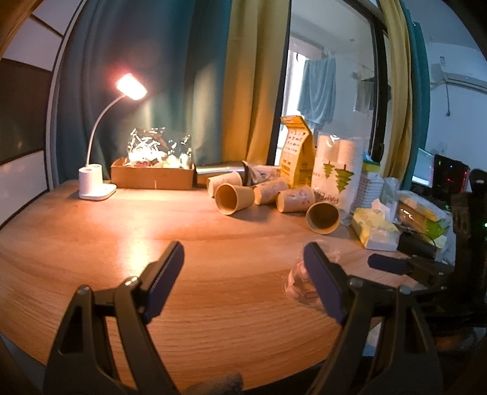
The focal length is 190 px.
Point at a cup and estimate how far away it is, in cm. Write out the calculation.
Location: (229, 202)
Opposite edges: (215, 197), (252, 203)
Size in the image = sqrt((252 - 215)**2 + (203 - 197)**2) = 37 px
Actual size ~ 9.3 cm
Depth = focal length * actual size / size in the image = 190 * 9.3 / 37 = 47.8 cm
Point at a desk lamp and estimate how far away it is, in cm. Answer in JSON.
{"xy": [92, 187], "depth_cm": 37.4}
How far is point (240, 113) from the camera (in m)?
0.560
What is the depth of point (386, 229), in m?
0.308
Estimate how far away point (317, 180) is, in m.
0.495
